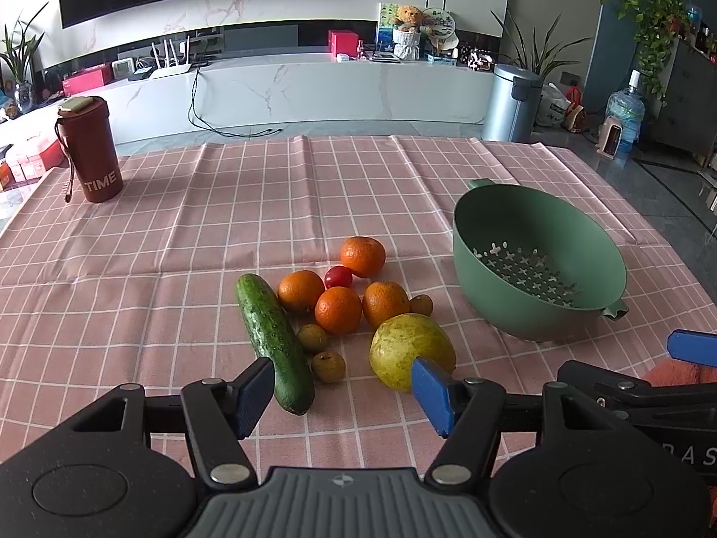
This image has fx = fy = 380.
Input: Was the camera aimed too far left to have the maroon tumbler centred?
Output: no
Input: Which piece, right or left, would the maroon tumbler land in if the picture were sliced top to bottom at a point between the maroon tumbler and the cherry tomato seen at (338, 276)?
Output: left
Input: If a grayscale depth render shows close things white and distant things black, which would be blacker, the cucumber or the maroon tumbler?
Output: the maroon tumbler
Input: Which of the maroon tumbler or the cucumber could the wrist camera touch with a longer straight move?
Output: the maroon tumbler
